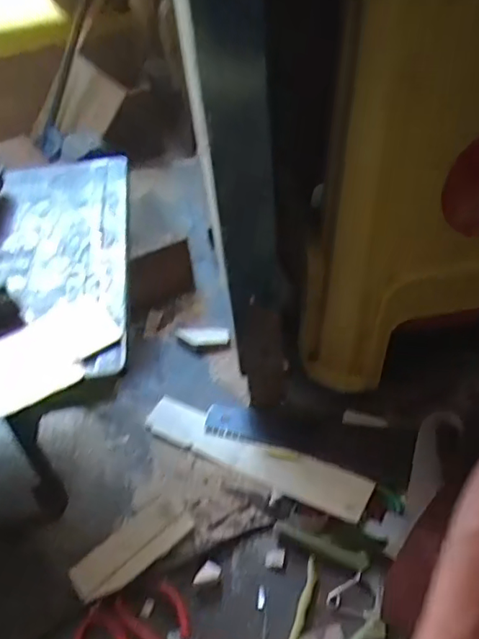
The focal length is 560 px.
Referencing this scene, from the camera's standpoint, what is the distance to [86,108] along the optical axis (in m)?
1.254

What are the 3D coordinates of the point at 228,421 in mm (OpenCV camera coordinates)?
(-13, 119, 655)

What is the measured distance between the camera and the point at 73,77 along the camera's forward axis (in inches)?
46.99

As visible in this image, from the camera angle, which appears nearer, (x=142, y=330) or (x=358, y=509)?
(x=358, y=509)

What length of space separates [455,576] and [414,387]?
1.142 ft

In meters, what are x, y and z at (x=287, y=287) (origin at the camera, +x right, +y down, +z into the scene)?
(0.053, -0.035, 0.615)

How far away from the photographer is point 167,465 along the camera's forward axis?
2.072 feet

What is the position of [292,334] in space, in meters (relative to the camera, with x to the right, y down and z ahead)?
(0.063, 0.018, 0.668)

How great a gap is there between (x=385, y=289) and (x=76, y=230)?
1.051 ft

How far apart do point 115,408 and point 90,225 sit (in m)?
0.235

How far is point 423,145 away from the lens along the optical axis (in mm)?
637

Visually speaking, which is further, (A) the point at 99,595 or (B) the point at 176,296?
(B) the point at 176,296

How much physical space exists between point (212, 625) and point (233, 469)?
0.156 m

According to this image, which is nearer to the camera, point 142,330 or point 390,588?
point 390,588

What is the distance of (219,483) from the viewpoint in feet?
1.974

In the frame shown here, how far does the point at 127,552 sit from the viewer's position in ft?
1.820

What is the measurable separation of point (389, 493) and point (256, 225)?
0.310 meters

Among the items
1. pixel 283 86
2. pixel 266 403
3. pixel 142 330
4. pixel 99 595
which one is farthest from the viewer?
pixel 142 330

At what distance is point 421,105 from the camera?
56.8cm

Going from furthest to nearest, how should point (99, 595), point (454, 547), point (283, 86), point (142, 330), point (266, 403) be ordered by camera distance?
point (142, 330)
point (266, 403)
point (283, 86)
point (99, 595)
point (454, 547)

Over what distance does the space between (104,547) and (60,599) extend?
59 millimetres

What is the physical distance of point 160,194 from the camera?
1022mm

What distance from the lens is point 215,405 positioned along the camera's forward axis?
670mm
